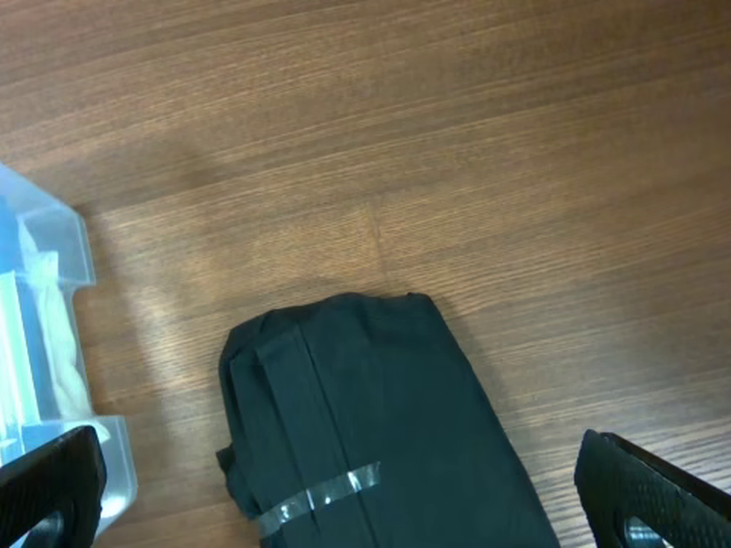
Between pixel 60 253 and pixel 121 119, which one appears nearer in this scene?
pixel 60 253

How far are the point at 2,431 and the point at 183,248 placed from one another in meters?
0.174

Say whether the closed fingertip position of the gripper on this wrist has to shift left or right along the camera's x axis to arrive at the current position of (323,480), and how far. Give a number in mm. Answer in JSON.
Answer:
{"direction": "left", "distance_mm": 23}

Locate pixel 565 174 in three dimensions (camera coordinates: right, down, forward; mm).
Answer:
(151, -76, 376)

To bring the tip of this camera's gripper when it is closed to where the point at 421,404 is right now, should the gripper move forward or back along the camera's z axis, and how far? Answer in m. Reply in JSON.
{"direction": "forward", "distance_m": 0.224}

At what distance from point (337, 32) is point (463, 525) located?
37.5 cm

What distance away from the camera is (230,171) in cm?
38.4

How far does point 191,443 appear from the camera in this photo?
1.163 ft

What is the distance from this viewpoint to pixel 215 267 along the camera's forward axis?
373 millimetres

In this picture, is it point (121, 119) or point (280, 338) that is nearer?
point (280, 338)

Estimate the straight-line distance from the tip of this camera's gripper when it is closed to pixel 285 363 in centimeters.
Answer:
22.3

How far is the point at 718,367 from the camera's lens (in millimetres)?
353

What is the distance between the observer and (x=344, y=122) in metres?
0.387

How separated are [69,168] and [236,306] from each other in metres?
0.181

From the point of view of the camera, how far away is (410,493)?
0.306m

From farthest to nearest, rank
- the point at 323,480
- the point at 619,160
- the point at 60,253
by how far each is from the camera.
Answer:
the point at 619,160, the point at 60,253, the point at 323,480

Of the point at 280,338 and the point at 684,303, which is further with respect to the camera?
the point at 684,303

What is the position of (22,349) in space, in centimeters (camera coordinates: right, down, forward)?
(-19.0, 4.2, 26.6)

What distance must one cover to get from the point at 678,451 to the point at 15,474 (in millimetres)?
395

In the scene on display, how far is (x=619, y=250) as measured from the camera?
14.44 inches

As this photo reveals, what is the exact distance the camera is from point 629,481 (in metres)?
0.081

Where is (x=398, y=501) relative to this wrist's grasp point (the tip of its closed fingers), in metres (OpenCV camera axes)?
(0.023, 0.106, 0.209)

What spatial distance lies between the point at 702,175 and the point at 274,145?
32.5 centimetres

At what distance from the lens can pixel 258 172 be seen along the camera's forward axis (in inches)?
15.10

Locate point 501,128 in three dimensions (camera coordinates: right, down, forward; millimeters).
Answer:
(105, -112, 383)

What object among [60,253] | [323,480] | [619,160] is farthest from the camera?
[619,160]

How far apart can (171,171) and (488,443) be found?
0.308m
